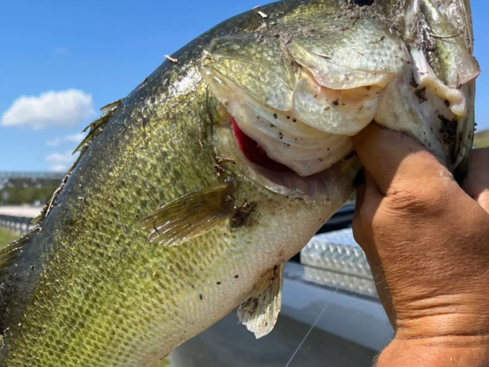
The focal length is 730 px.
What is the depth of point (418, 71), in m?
2.272
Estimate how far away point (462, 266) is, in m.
2.199
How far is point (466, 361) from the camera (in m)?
2.147
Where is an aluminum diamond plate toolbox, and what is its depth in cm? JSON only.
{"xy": [337, 262], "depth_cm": 368.5}
